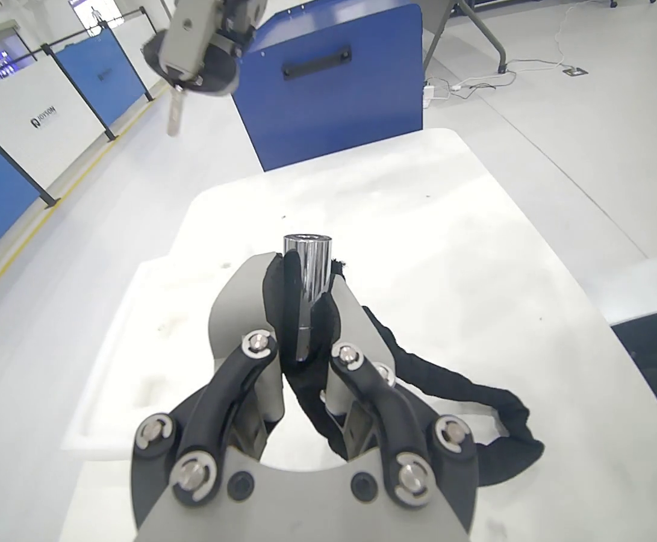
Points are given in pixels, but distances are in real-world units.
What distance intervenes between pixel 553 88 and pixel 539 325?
2.315 meters

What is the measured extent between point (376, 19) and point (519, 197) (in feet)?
3.598

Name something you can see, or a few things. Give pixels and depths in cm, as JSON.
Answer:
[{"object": "lock", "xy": [308, 262], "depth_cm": 11.1}, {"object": "key", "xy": [176, 112], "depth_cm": 17.3}, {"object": "blue cabinet", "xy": [328, 80], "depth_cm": 60.0}]

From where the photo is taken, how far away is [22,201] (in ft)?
7.813

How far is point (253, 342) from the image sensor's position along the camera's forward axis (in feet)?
0.276

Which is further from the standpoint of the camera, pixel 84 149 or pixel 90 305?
pixel 84 149

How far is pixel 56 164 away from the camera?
276.8 cm

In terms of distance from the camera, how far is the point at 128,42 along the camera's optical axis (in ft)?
13.368

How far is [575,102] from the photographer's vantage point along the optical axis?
5.612 ft

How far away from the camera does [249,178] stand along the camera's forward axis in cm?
68.2

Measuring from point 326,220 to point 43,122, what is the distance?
3931mm

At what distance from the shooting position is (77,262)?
70.57 inches

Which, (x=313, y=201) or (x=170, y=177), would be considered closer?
(x=313, y=201)

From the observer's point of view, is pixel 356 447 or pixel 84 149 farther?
pixel 84 149

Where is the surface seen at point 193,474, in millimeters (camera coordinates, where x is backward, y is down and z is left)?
(-55, 43, 28)

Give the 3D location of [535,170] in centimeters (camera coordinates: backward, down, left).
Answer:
(-140.7, -47.5, -97.8)

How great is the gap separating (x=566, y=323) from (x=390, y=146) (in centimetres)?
46.5

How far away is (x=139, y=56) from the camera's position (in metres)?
4.294
